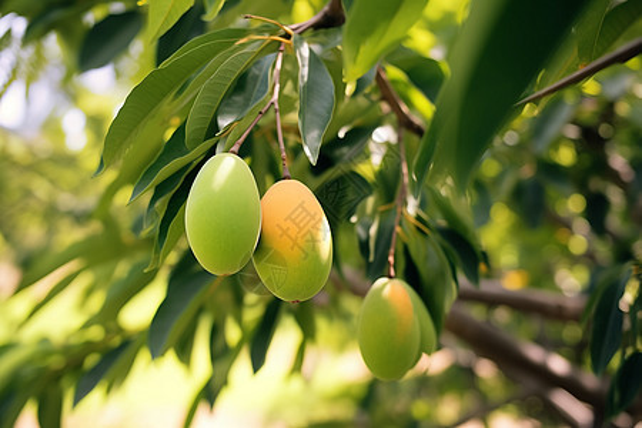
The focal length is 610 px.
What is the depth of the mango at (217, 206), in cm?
46.2
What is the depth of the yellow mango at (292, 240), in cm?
49.8
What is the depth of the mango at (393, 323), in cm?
61.1
